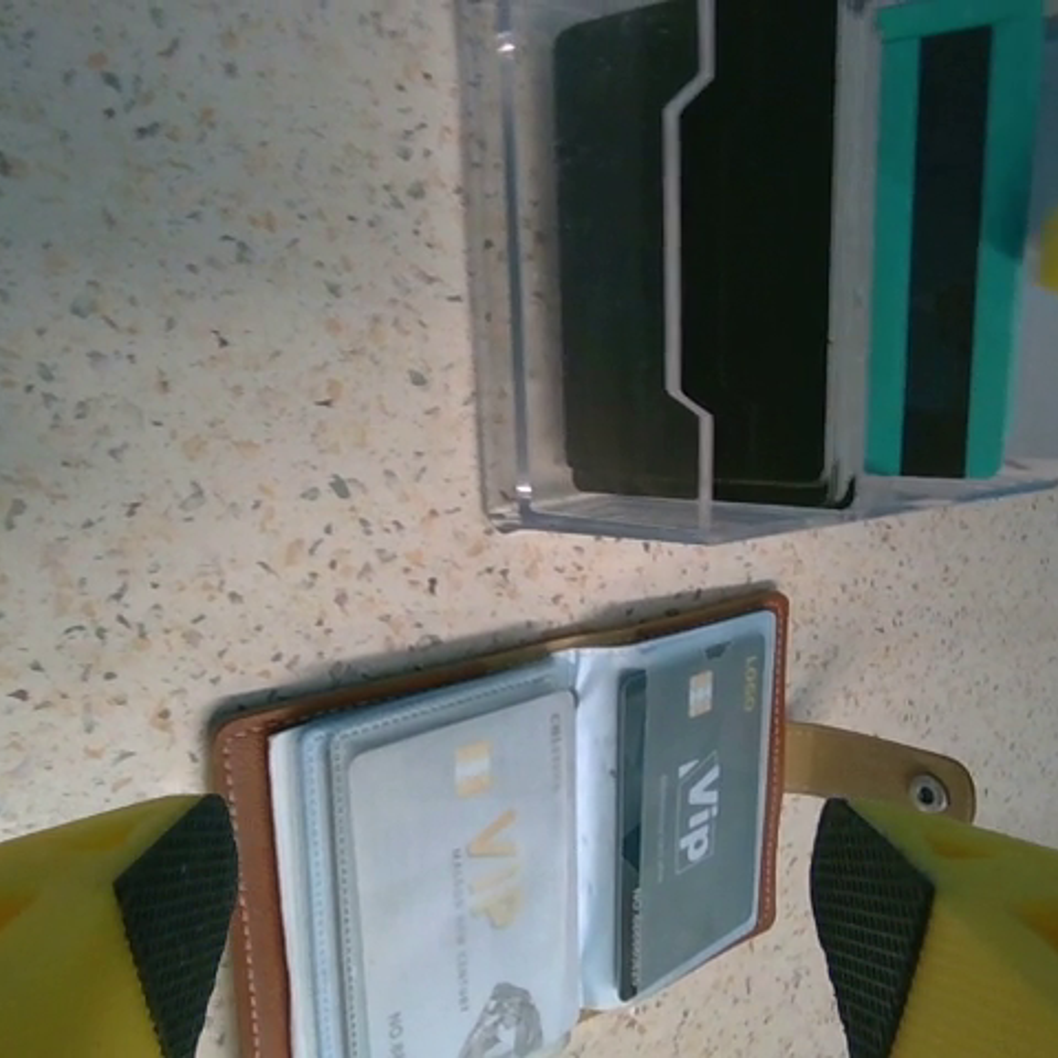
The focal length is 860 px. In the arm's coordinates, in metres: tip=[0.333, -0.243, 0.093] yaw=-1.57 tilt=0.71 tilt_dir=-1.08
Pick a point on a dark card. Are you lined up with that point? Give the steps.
Dark card: pixel (693, 799)
Going straight down, the gripper lands at: (256, 654)
Offset right in the image ≈ 0.105 m
Offset up in the image ≈ -0.054 m
Image right, in the arm's axes = (cos(yaw), sin(yaw)) = (cos(-1.57), sin(-1.57)) = (0.001, -1.000)
Image up, in the arm's axes = (-sin(yaw), cos(yaw)) = (1.000, 0.001)
Move = offset right × image right + offset up × image up = 0.105 × (0.001, -1.000) + (-0.054) × (1.000, 0.001) = (-0.054, -0.105) m
Goal = tip + move = (0.333, -0.243) + (-0.054, -0.105) = (0.279, -0.348) m
Length of the move = √((-0.054)² + (-0.105)²) = 0.118 m
Lined up (within 0.02 m)? 0.118 ≥ 0.02, so no
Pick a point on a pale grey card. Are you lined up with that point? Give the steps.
Pale grey card: pixel (455, 849)
Going straight down, the gripper lands at: (256, 654)
Offset right in the image ≈ 0.034 m
Offset up in the image ≈ -0.044 m
Image right, in the arm's axes = (cos(yaw), sin(yaw)) = (cos(-1.57), sin(-1.57)) = (0.001, -1.000)
Image up, in the arm's axes = (-sin(yaw), cos(yaw)) = (1.000, 0.001)
Move = offset right × image right + offset up × image up = 0.034 × (0.001, -1.000) + (-0.044) × (1.000, 0.001) = (-0.044, -0.034) m
Goal = tip + move = (0.333, -0.243) + (-0.044, -0.034) = (0.289, -0.277) m
Length of the move = √((-0.044)² + (-0.034)²) = 0.056 m
Lined up (within 0.02 m)? 0.056 ≥ 0.02, so no
